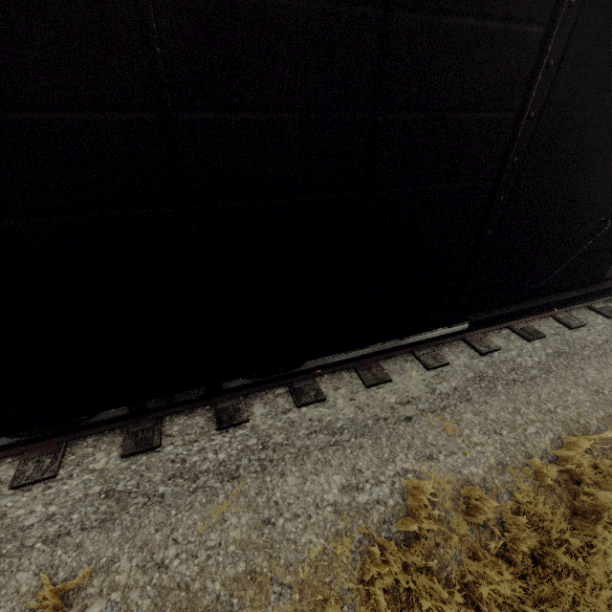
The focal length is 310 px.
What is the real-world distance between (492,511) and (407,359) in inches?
84.7

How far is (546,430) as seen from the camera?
4.00 meters

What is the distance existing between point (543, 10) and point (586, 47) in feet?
1.81

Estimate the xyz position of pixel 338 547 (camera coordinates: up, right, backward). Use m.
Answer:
(-2.30, 0.31, -2.92)

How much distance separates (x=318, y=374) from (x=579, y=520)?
11.1 feet

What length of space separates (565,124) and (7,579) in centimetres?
629

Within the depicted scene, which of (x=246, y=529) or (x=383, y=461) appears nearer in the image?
(x=246, y=529)

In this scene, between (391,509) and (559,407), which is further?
(559,407)

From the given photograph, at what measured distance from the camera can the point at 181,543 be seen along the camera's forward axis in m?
2.93

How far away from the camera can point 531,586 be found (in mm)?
2895

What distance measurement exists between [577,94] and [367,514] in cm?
427

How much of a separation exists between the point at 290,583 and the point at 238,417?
67.0 inches

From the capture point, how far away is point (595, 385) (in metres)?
4.63

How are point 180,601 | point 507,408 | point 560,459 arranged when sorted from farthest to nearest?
point 507,408 → point 560,459 → point 180,601

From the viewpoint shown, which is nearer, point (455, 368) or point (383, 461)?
point (383, 461)

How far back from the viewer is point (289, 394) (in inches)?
167

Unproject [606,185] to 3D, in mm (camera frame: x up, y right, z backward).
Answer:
(1278, 3204, -3260)

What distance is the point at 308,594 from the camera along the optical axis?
278 cm

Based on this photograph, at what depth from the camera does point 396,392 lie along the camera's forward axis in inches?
169

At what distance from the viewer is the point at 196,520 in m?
3.09

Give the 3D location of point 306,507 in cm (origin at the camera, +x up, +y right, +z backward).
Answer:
(-210, 0, -320)

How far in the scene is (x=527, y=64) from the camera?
2.26m

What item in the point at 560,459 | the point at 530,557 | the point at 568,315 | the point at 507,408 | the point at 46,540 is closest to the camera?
the point at 46,540
